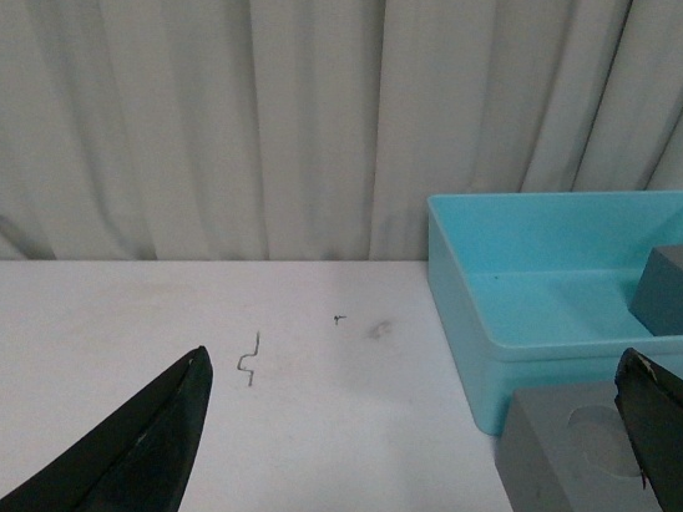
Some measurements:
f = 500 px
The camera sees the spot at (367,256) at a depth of 60.3 cm.
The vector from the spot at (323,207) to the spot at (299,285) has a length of 9.2 cm.
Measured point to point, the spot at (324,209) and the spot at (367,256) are 8.3 cm apart.
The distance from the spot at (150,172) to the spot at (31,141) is 11.6 cm.
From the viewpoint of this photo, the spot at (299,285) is 56.2 cm away.
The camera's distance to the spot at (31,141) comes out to 50.3 cm.
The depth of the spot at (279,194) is 54.4 cm.
